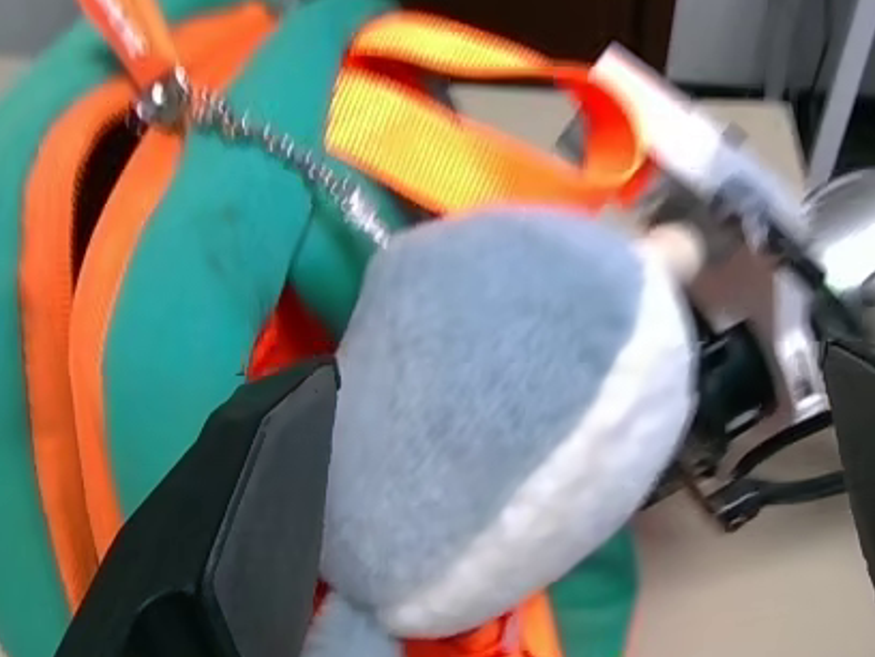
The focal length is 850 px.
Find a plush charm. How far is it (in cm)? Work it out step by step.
Position in the image: (498, 409)
Opposite edges: (488, 622), (536, 208)
Size in pixels = √((536 - 488)² + (622 - 208)²) = 417 px
True size ≈ 7.3 cm
Distance from the camera = focal length · true size / size in pixels = 850 · 7.3 / 417 = 14.9 cm
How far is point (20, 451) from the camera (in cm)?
15.2
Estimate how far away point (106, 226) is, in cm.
14.0
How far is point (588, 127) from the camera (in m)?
0.197
